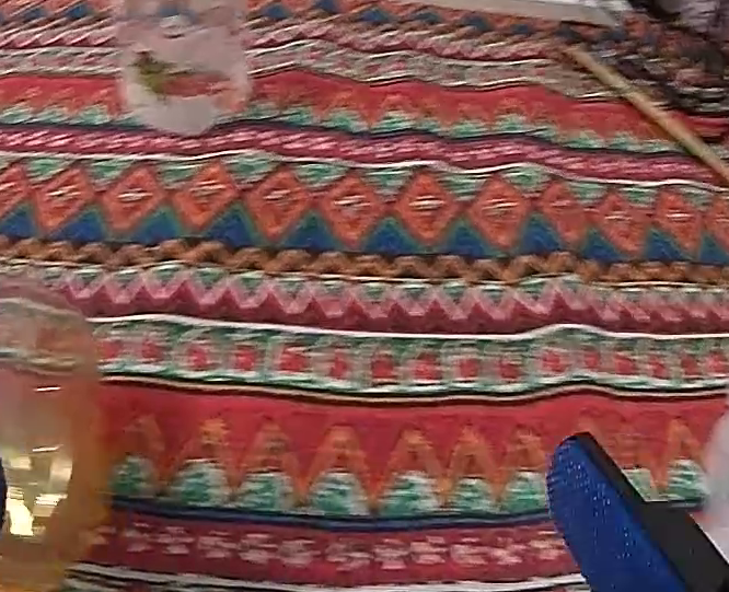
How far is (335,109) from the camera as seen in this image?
0.36 metres

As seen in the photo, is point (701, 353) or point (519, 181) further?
point (519, 181)

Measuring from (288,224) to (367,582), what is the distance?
166mm

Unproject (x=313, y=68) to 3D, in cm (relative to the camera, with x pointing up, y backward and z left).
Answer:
(13.5, -38.4, 2.9)

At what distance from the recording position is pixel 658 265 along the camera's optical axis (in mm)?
316

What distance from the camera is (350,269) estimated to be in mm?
298

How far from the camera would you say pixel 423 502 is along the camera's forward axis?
0.765 ft

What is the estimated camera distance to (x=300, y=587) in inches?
8.31

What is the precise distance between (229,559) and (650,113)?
1.154 feet

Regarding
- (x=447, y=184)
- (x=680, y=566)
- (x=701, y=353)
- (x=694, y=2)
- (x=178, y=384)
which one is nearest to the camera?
(x=680, y=566)

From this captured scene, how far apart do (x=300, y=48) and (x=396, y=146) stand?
105mm

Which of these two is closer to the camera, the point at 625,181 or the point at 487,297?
the point at 487,297

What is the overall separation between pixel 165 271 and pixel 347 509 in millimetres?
130

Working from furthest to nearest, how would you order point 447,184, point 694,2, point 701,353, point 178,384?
point 694,2 > point 447,184 > point 701,353 > point 178,384

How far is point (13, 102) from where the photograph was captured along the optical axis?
35.1 cm

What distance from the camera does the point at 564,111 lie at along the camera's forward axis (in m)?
0.39

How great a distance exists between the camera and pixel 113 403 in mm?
243

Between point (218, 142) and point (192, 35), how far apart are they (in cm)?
6.2

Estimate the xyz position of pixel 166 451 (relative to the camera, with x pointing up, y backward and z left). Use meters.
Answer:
(-0.058, -0.235, 0.071)

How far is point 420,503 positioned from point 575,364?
0.09m

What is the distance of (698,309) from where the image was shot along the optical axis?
30.2 cm

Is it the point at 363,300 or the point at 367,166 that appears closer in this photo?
the point at 363,300

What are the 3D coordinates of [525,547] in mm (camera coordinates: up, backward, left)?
(-90, -227, -60)
